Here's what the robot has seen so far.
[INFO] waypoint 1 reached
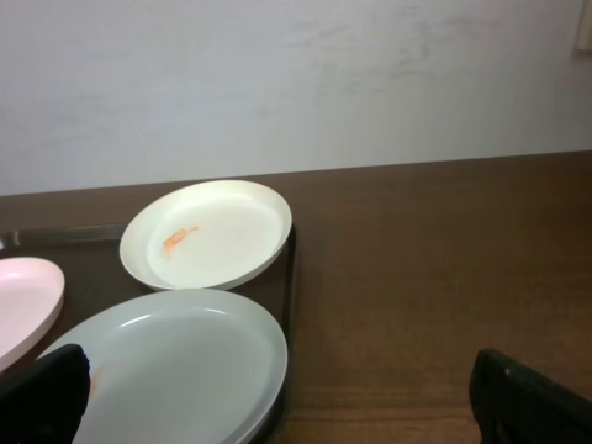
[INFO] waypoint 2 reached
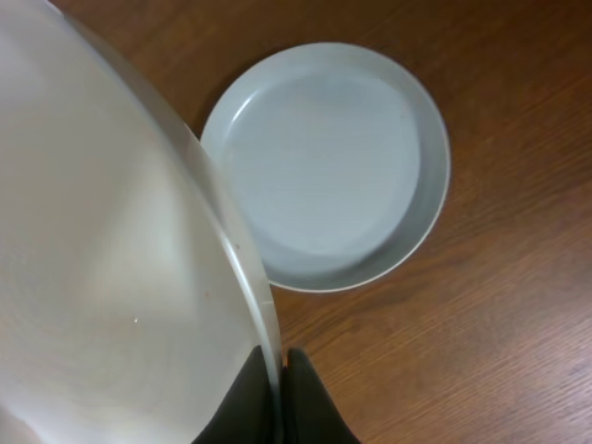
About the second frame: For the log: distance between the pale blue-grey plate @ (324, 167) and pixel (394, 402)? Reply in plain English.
18.5 cm or so.

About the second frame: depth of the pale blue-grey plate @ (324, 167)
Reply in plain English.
31.8 cm from the camera.

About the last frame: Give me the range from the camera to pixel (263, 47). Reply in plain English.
It's about 34.3 cm away.

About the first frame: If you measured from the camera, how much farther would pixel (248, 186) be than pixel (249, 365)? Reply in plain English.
19.6 cm more distance.

